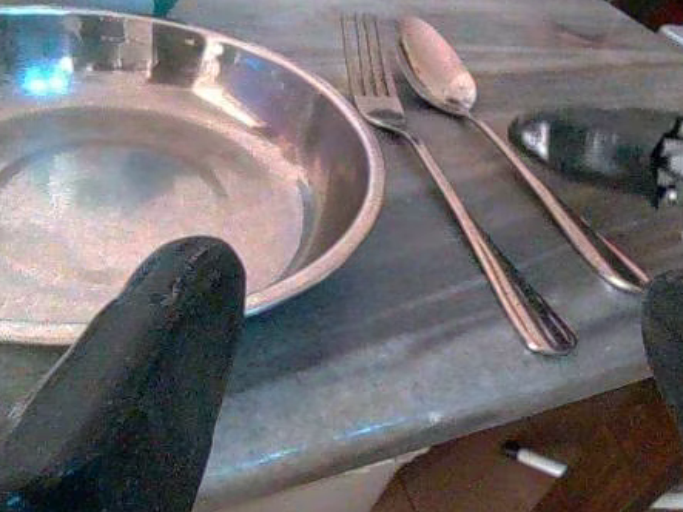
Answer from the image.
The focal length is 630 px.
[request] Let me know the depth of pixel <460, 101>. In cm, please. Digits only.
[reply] 31
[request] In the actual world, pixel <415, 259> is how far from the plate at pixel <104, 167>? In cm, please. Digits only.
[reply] 11
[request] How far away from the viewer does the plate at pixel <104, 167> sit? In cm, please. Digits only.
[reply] 22
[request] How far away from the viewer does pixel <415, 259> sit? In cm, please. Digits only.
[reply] 22
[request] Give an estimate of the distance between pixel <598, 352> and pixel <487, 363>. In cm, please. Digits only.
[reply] 4
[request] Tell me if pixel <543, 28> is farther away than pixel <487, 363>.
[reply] yep
